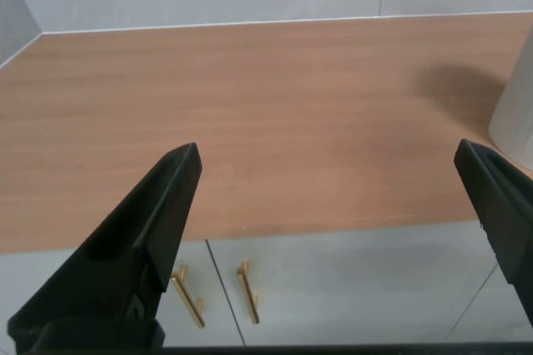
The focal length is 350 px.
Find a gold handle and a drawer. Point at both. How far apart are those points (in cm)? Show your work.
Gold handle: at (195, 307), depth: about 48.7 cm
Drawer: at (375, 286), depth: about 49.9 cm
Gap in the image plane: about 25.6 cm
Depth gap = 49.9 - 48.7 = 1.2 cm
Straight-line distance = sqrt(gap in the image plane^2 + depth gap^2) = sqrt(25.6^2 + 1.2^2) = 25.6 cm
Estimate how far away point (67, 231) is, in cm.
37.3
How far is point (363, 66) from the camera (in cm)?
63.9
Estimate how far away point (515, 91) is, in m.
0.405
